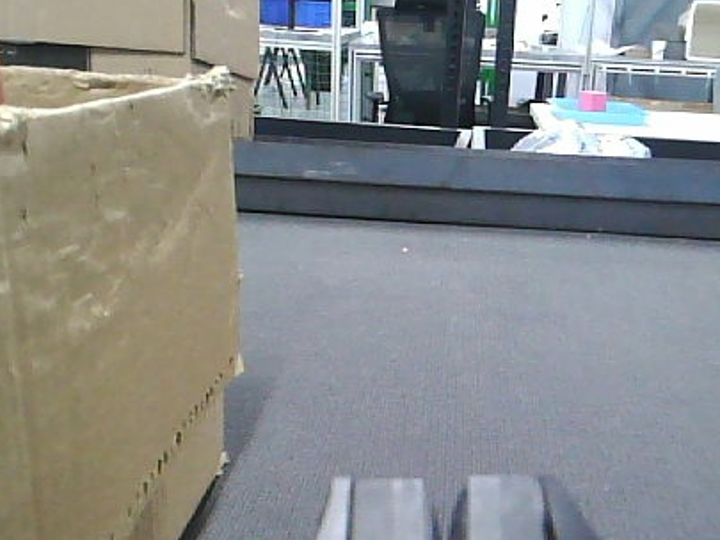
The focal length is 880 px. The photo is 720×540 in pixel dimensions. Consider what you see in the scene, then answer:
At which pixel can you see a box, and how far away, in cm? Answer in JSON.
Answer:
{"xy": [34, 404], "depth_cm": 23.3}

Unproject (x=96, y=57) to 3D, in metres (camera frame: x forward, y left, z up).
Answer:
(0.985, 0.277, 0.226)

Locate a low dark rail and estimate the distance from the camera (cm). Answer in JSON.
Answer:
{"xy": [585, 190], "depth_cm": 96.0}

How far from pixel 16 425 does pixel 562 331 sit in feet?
1.62

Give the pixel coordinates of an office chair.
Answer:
[422, 39]

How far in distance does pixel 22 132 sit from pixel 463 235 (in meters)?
0.74

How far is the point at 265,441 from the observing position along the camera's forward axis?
0.49 m

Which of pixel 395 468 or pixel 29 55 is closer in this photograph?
pixel 395 468

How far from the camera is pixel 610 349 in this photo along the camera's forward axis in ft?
2.04

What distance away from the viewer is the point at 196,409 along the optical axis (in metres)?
0.39

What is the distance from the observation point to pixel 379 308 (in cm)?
70.7

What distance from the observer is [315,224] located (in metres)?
0.97

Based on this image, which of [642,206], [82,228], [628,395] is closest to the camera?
[82,228]

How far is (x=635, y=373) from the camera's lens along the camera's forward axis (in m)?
0.58

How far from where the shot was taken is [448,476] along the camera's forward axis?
0.45m

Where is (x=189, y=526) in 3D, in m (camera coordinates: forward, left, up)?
(0.408, 0.077, -0.117)

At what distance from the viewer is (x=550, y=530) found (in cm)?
9.5

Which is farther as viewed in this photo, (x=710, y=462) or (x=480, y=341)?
(x=480, y=341)

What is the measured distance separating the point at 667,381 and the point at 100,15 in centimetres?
71.1

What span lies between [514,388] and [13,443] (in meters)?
0.38
